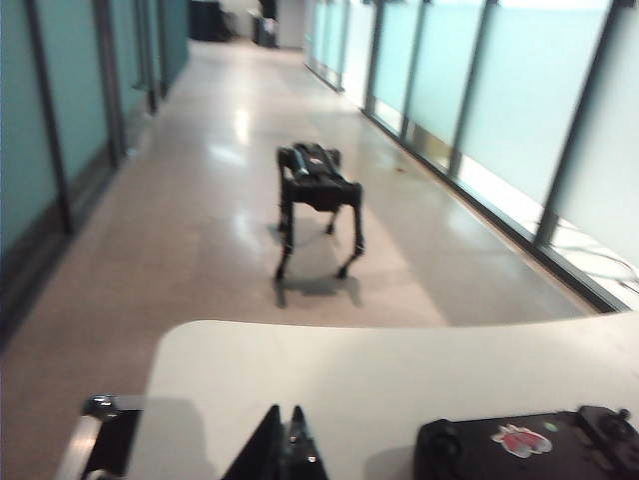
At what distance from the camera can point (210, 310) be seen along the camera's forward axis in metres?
1.782

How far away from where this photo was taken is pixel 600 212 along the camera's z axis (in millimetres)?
2052

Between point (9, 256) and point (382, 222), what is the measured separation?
1.845 metres

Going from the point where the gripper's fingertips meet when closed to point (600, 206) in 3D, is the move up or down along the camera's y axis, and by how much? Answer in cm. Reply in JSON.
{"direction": "up", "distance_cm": 19.5}

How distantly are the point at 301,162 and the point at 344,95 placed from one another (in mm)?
4446

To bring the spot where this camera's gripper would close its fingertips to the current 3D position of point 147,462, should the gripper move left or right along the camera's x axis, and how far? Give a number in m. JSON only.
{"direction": "left", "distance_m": 0.145}

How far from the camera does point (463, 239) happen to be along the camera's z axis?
2.598 meters

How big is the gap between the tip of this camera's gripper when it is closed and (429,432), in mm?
345

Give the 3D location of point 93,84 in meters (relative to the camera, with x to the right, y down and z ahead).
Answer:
(-1.319, -0.881, 2.563)

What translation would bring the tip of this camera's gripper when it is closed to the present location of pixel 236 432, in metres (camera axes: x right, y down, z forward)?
(-0.076, 0.140, 0.329)

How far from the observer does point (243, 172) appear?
332.1cm

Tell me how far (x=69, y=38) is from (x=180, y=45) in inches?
157.49

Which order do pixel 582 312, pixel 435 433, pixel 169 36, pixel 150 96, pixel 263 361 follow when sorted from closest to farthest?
pixel 435 433, pixel 263 361, pixel 582 312, pixel 150 96, pixel 169 36

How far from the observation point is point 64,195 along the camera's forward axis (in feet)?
6.798

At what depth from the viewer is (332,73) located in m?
6.537

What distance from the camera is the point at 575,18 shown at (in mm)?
2190

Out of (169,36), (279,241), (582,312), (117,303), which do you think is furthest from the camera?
(169,36)

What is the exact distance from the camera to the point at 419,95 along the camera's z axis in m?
4.015

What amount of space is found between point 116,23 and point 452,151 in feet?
8.192

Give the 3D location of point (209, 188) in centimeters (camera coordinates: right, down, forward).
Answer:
(-77.9, -34.6, 297.5)

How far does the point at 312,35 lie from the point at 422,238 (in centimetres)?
573.4

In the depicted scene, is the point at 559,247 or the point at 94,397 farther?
the point at 559,247

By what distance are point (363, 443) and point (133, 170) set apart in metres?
3.124

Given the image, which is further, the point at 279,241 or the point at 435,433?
the point at 279,241

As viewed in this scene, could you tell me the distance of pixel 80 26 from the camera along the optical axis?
231.5 cm

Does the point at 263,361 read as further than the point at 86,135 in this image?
No

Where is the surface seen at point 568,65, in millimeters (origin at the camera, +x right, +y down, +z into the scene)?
(1181, -862, 2236)
